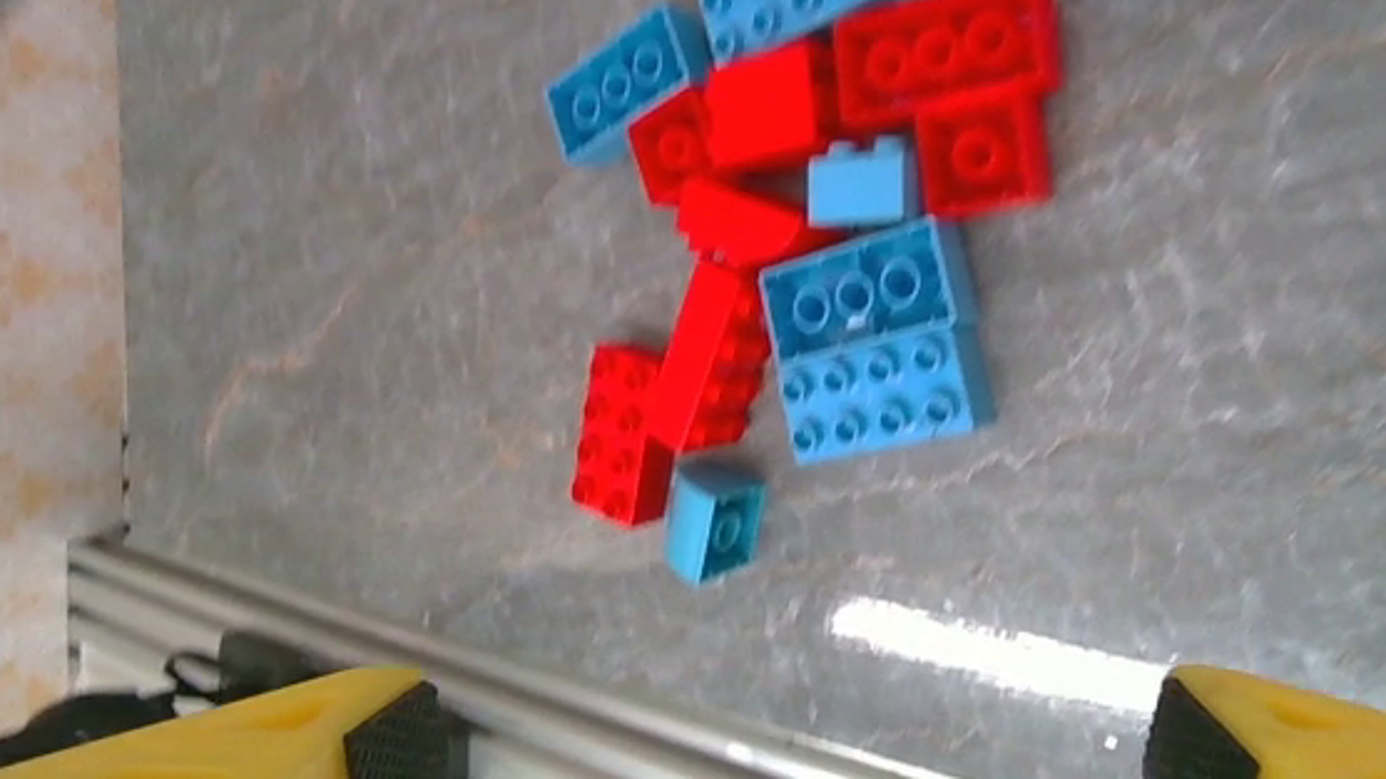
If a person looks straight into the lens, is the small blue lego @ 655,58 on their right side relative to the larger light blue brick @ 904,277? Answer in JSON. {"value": "yes"}
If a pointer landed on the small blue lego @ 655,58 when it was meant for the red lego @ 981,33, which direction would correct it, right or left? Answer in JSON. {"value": "right"}
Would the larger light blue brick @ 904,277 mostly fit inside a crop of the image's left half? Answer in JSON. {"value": "no"}
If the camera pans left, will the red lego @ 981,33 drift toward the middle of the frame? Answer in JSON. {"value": "no"}
